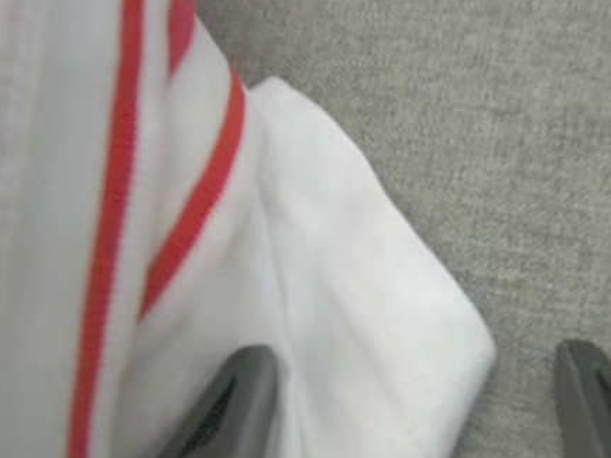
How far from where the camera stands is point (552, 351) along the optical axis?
0.088 meters

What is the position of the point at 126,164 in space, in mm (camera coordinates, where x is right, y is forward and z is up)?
(-21, 89, 7)

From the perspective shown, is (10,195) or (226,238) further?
(226,238)

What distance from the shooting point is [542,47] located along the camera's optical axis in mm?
112

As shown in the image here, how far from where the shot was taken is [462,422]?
3.34 inches

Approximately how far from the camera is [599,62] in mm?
107

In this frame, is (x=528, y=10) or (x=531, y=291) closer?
(x=531, y=291)

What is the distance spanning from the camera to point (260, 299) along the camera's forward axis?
0.339 feet

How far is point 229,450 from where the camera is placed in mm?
82

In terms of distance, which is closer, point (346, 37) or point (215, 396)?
point (215, 396)

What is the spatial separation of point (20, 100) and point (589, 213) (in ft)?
0.238

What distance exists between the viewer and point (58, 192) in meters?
0.081

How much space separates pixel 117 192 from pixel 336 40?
0.190ft

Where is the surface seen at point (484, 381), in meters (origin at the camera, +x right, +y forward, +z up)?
(0.023, 0.088, -0.020)

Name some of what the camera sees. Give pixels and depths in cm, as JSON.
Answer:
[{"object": "garment", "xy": [352, 330], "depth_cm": 9.6}]

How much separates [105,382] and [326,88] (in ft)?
0.211

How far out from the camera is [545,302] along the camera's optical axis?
0.303 ft
